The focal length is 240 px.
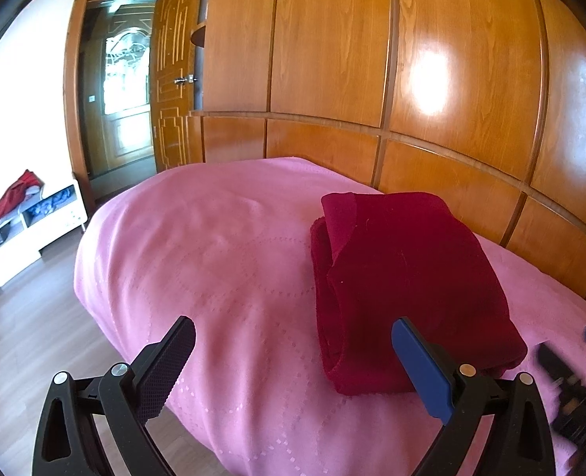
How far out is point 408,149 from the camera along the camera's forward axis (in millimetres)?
515

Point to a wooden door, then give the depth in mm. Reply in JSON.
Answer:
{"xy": [175, 80], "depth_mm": 1261}

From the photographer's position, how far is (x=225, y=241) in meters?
0.36

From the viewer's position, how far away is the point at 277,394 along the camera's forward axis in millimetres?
179

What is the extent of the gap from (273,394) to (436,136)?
0.58 meters

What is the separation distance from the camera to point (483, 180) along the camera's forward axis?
0.42m

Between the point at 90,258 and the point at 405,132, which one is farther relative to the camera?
the point at 405,132

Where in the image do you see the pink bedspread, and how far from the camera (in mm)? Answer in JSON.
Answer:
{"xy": [223, 273], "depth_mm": 298}

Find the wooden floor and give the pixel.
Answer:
[30,327]

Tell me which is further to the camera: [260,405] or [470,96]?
[470,96]

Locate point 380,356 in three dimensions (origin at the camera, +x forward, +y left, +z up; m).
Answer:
(0.153, -0.064, -0.086)

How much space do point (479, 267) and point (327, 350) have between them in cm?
19.3

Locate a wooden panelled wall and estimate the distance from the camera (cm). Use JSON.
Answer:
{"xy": [412, 87], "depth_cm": 43.7}

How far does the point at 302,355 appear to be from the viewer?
0.21 meters

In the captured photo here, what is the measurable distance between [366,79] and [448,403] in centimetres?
64.2

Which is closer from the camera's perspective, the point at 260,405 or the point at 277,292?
the point at 260,405

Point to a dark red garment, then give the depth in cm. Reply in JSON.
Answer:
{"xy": [408, 280], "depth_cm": 21.1}

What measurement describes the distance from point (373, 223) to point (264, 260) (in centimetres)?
15.0

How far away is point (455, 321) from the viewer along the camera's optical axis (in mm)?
173

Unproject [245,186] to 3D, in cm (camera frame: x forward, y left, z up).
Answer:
(53.0, 10.5, 11.7)

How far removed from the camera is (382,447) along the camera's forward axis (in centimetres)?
13.4

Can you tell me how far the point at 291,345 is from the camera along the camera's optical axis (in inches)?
8.70

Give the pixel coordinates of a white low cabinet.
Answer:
(30, 225)
